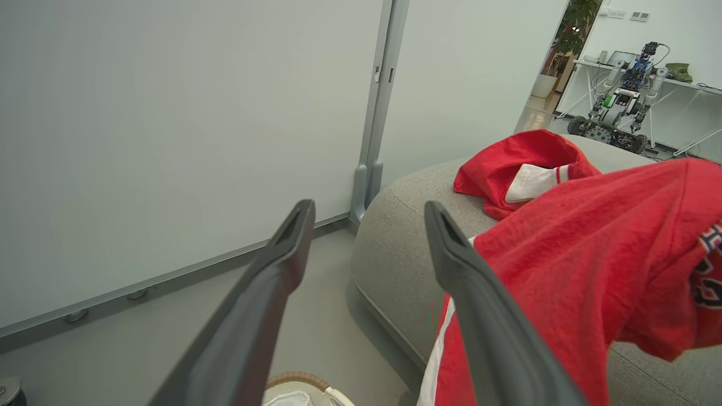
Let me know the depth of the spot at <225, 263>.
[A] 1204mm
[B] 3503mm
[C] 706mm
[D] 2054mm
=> C
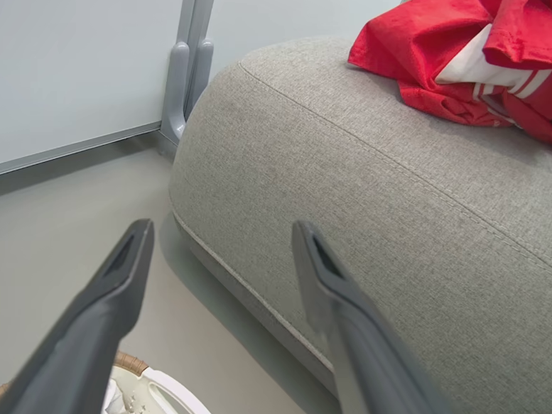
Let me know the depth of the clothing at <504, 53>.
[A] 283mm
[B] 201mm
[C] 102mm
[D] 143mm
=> A
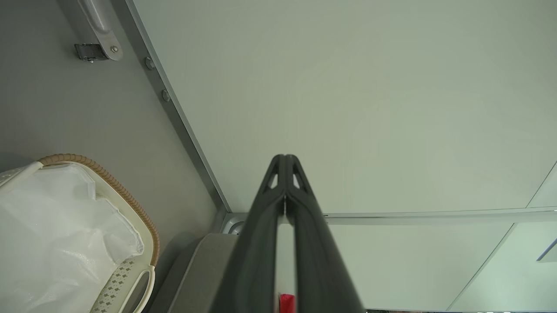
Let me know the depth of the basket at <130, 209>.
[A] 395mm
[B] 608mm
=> A
